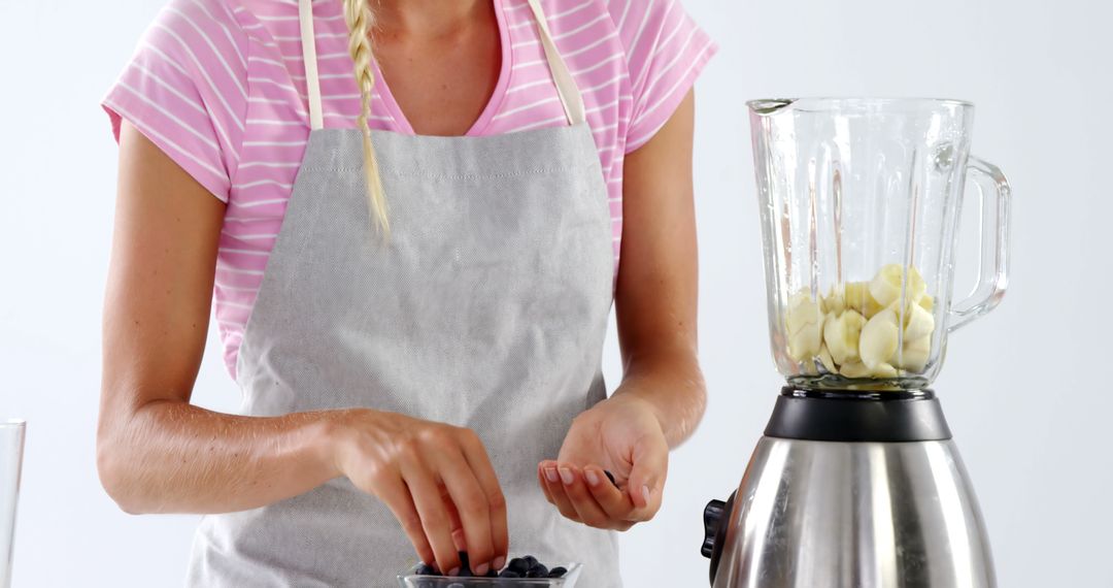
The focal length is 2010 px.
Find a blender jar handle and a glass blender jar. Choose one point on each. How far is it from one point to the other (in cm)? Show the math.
Blender jar handle: pixel (989, 242), depth ≈ 146.6 cm
Glass blender jar: pixel (871, 236), depth ≈ 147.6 cm
Offset in the image plane ≈ 8.6 cm
Depth offset = 147.6 - 146.6 = 1.0 cm
Distance = sqrt(offset in the image plane^2 + depth offset^2) = sqrt(8.6^2 + 1.0^2) = 8.7 cm
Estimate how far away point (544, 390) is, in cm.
181.8
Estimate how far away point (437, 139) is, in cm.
180.1
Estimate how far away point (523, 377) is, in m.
1.808
